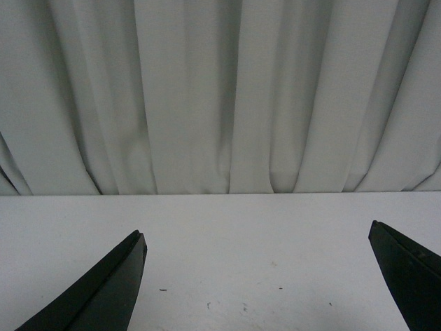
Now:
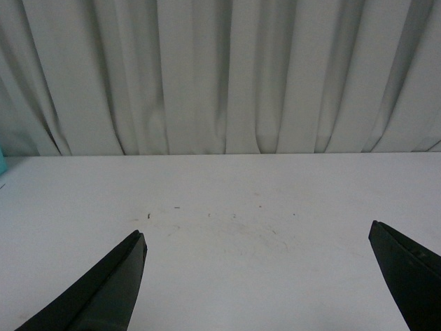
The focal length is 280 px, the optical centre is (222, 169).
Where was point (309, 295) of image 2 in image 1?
[308, 295]
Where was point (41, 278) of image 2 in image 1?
[40, 279]
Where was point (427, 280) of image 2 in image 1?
on the gripper
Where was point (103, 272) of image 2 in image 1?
on the gripper
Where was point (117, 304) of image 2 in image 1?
on the gripper
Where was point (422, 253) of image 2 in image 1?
on the gripper
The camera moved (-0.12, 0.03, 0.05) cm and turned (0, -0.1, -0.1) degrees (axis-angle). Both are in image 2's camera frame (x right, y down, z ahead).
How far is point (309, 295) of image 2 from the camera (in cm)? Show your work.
Match in image 1: (308, 295)
Lens distortion: small
With the camera's turn undone = (308, 295) rotated by (0, 0.1, 0.1) degrees = (308, 295)
Parallax in x = 308 - 309 = -1 px, too small to triangulate
Depth ≈ 36.7 cm
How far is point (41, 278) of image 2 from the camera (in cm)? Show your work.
Match in image 1: (40, 279)
Lens distortion: small
With the camera's turn undone = (40, 279) rotated by (0, 0.1, 0.1) degrees = (41, 279)
Parallax in y = 279 - 278 = 1 px, too small to triangulate
Depth ≈ 39.3 cm
